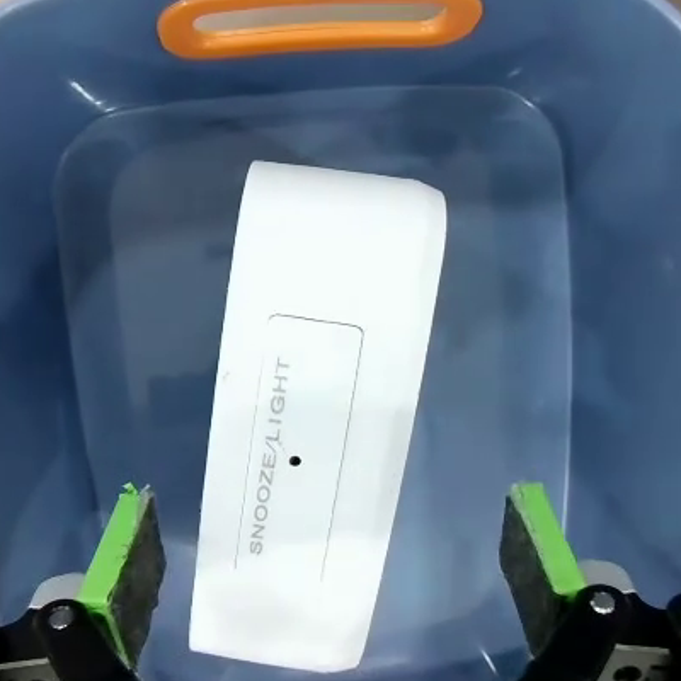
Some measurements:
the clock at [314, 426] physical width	1.8 inches
